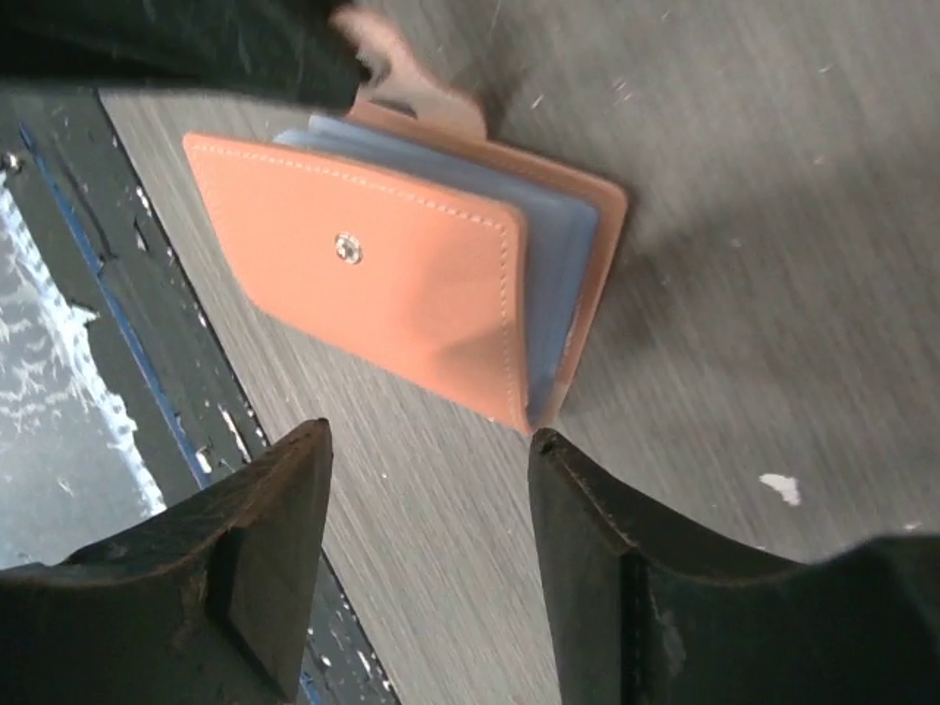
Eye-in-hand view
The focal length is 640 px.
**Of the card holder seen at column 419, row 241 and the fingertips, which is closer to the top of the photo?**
The card holder seen at column 419, row 241.

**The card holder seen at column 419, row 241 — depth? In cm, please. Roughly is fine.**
15 cm.

